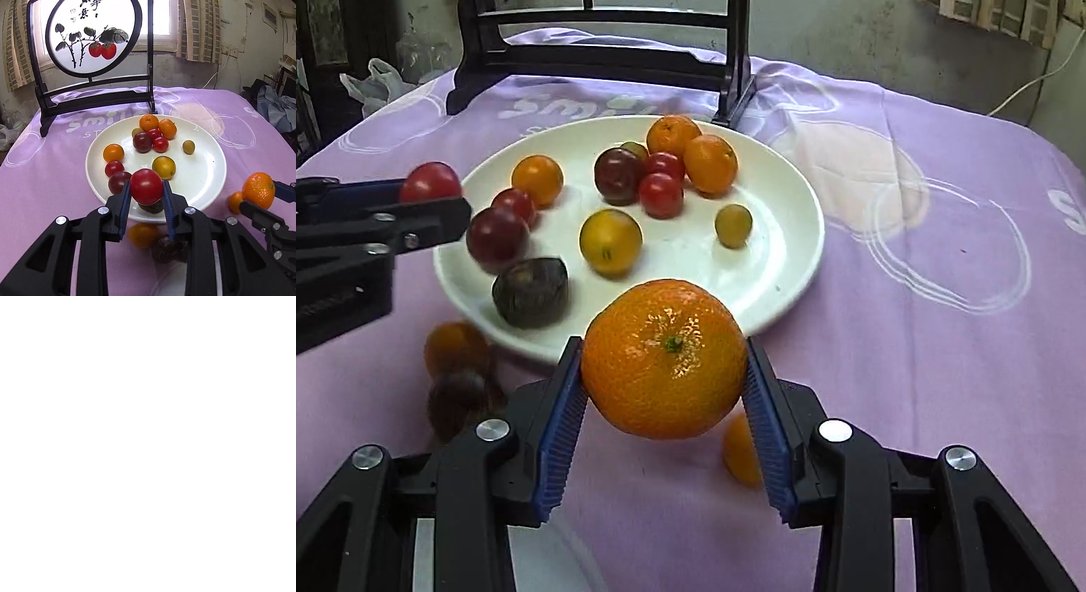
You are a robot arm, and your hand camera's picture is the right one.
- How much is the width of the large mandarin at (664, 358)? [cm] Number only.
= 4.2
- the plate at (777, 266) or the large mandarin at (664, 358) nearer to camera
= large mandarin
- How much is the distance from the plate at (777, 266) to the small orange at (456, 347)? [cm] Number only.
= 19.1
